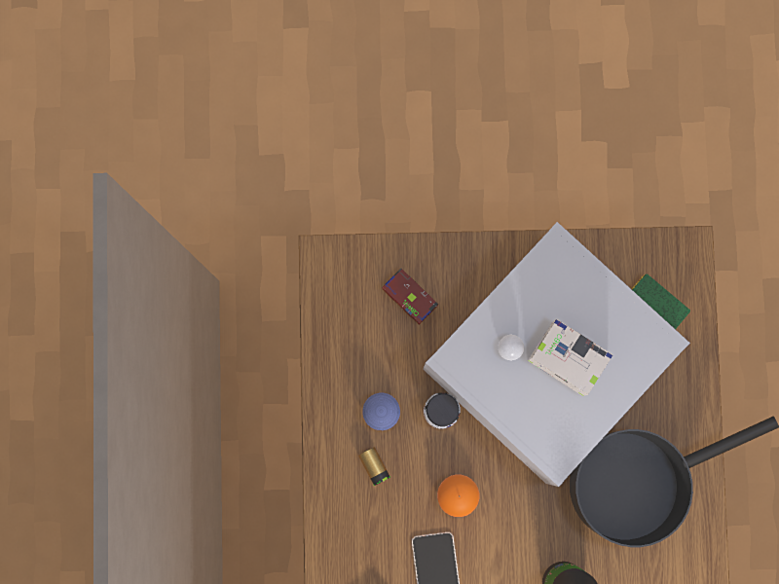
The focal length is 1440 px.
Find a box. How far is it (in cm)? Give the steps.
Location: (570, 357)
Opposite edges: (542, 339), (599, 376)
Apparent size = √((599 − 542)² + (376 − 339)²) = 68 px
Physical size ≈ 11.0 cm
Depth = focal length × physical size ÷ apparent size = 1440 × 11.0 ÷ 68 = 232.9 cm
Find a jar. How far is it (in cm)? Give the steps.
Location: (441, 410)
Opposite edges: (429, 398), (454, 423)
Apparent size = √((454 − 429)² + (423 − 398)²) = 35 px
Physical size ≈ 6.0 cm
Depth = focal length × physical size ÷ apparent size = 1440 × 6.0 ÷ 35 = 246.9 cm
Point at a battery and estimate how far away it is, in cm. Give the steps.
Location: (374, 466)
Opposite edges: (366, 451), (382, 481)
Apparent size = √((382 − 366)² + (481 − 451)²) = 34 px
Physical size ≈ 6.0 cm
Depth = focal length × physical size ÷ apparent size = 1440 × 6.0 ÷ 34 = 254.1 cm
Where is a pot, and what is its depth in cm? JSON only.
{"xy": [643, 484], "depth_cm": 256.8}
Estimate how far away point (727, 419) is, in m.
3.357
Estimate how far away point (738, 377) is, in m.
3.368
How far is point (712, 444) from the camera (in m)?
2.464
